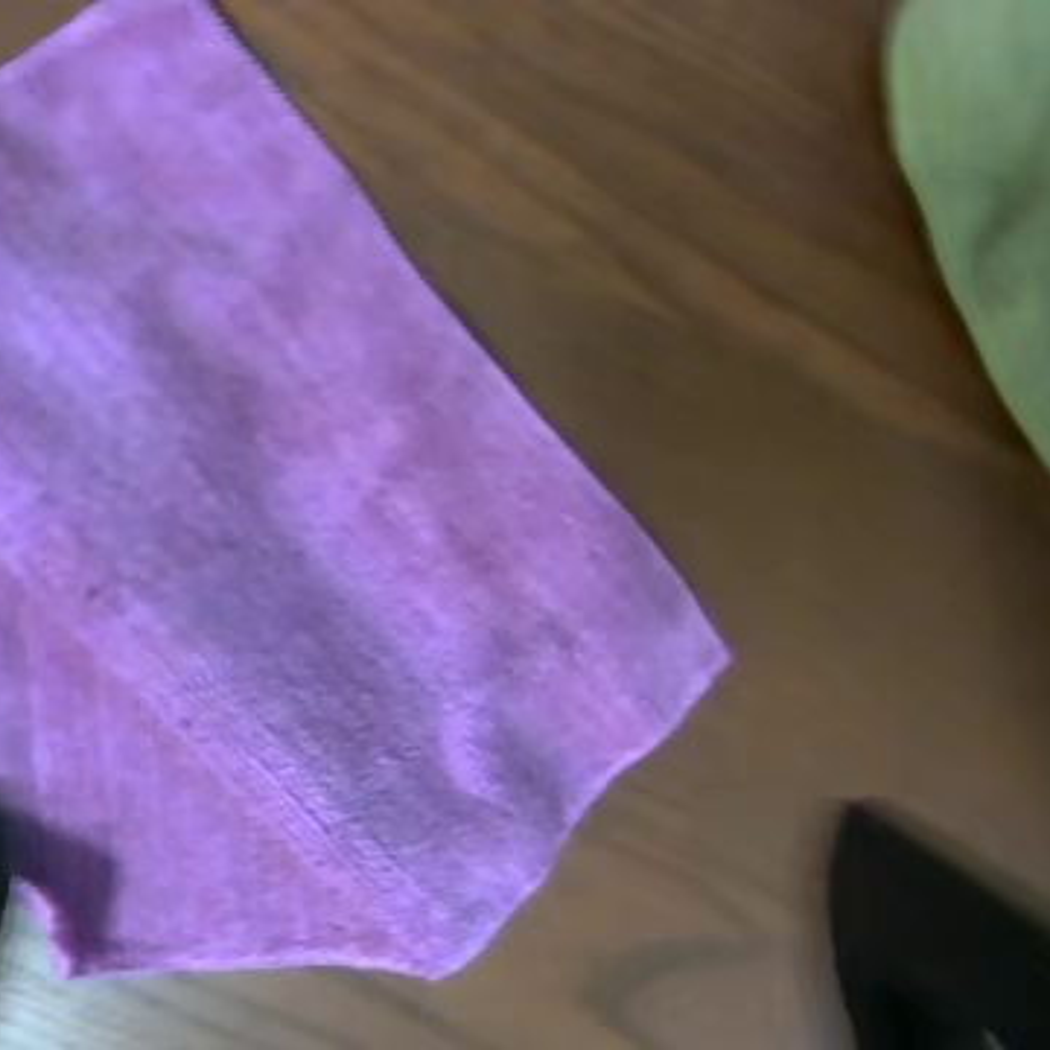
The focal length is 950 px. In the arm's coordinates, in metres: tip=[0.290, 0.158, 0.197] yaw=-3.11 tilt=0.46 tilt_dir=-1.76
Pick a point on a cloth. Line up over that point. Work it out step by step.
Cloth: pixel (325, 637)
Going straight down, the gripper lands at: (344, 642)
Offset right in the image ≈ -0.006 m
Offset up in the image ≈ 0.001 m
Image right, in the arm's axes = (cos(yaw), sin(yaw)) = (cos(-3.11), sin(-3.11)) = (-1.000, -0.032)
Image up, in the arm's axes = (-sin(yaw), cos(yaw)) = (0.032, -1.000)
Move = offset right · image right + offset up · image up = -0.006 · (-1.000, -0.032) + 0.001 · (0.032, -1.000) = (0.006, -0.001) m
Target = tip + move = (0.290, 0.158) + (0.006, -0.001) = (0.296, 0.157) m
Distance to move = √(0.006² + (-0.001)²) = 0.006 m
Already lined up (within 0.02 m)? 0.006 < 0.02, so yes
